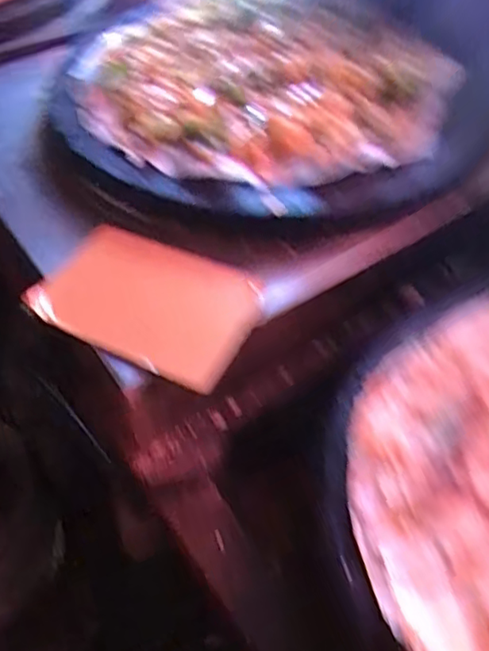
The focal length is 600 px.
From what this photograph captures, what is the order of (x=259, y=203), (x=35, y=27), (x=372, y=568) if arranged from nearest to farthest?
(x=372, y=568), (x=259, y=203), (x=35, y=27)

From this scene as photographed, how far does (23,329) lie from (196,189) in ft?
1.325

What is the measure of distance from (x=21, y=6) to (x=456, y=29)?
53.9 cm

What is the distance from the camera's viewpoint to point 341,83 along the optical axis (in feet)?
1.746

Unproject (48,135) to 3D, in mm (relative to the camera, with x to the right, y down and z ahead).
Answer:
(-166, -161, 500)

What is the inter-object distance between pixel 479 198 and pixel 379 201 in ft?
0.305

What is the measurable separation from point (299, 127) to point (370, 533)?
12.59 inches

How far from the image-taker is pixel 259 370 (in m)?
0.448

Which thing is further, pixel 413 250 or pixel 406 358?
pixel 413 250

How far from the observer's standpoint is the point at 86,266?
423 mm

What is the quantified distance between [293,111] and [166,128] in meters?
0.107

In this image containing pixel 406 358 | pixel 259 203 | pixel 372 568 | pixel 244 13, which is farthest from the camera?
pixel 244 13

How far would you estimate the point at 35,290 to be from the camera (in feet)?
1.290

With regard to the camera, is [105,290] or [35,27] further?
[35,27]

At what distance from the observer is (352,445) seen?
361mm

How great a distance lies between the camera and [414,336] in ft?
1.342

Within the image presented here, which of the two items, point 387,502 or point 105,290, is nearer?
point 387,502

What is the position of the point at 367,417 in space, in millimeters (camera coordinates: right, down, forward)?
(75, 56, 369)

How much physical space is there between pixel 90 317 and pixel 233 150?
178mm

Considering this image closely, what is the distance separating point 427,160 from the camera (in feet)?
1.595

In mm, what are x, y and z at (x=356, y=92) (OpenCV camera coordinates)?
(98, -203, 523)

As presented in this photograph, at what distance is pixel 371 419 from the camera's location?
36.8 cm

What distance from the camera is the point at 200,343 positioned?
1.233 feet
